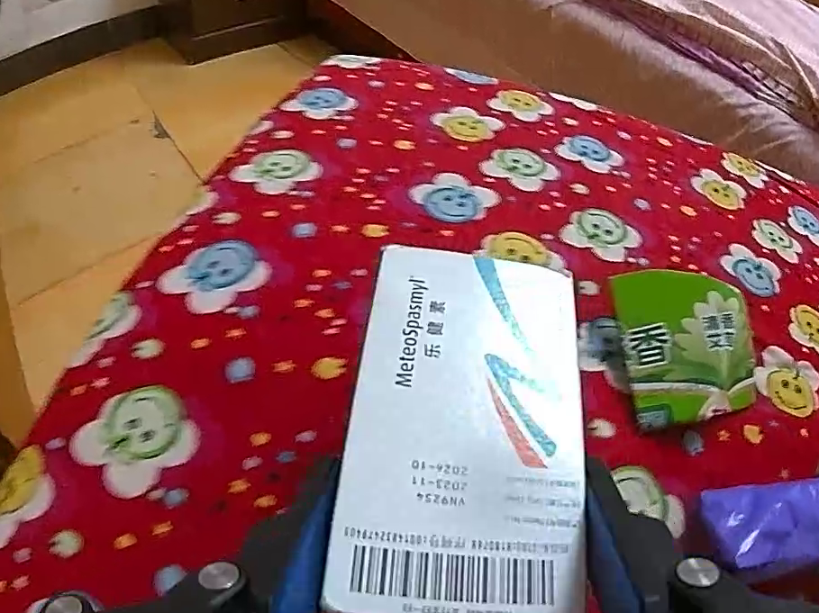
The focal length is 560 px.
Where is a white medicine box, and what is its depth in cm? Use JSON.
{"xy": [464, 417], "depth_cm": 11.1}
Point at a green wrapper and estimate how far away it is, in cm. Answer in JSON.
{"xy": [680, 354], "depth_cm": 19.2}
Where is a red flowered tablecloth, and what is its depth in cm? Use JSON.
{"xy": [293, 363], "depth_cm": 18.3}
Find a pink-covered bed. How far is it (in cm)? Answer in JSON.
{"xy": [653, 3], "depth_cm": 87.3}
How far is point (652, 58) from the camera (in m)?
0.873
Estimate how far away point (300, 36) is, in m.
1.590
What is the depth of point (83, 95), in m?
1.250
